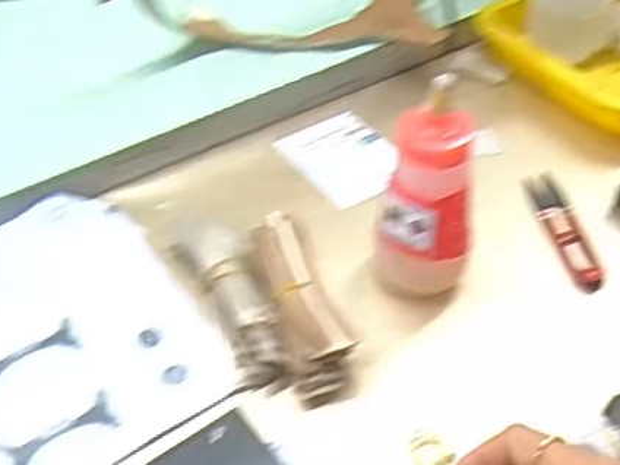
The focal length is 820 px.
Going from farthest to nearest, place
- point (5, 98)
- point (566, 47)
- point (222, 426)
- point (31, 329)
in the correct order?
point (566, 47)
point (5, 98)
point (31, 329)
point (222, 426)

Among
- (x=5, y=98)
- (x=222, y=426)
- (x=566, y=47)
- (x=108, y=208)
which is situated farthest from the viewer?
(x=566, y=47)

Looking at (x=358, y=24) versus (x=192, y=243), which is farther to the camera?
(x=358, y=24)

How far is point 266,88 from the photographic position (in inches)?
27.72

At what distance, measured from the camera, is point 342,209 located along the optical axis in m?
0.625

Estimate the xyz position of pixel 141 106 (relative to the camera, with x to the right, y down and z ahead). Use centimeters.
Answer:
(-14.2, -10.6, 69.3)

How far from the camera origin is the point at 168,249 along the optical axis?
589 millimetres

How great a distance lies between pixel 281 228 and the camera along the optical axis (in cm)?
56.5

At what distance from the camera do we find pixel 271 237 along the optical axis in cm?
56.2

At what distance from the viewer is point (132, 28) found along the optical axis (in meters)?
0.736

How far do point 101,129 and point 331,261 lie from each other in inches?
9.35

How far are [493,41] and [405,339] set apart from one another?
328 mm

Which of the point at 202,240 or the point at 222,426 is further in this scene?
the point at 202,240

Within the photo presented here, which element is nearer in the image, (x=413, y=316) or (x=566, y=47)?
(x=413, y=316)

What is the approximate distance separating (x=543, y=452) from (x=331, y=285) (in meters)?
0.250

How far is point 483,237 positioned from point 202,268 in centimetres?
20.6

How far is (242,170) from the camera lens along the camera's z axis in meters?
0.645

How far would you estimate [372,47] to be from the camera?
0.723 m

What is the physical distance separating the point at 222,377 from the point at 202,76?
29.6cm

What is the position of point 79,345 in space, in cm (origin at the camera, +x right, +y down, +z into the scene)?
(-14.8, 7.3, 53.4)

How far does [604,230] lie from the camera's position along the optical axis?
59.9cm

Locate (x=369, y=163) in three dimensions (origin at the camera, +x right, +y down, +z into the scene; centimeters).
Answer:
(4.8, -5.6, 65.9)

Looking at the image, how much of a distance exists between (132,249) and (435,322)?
0.717ft
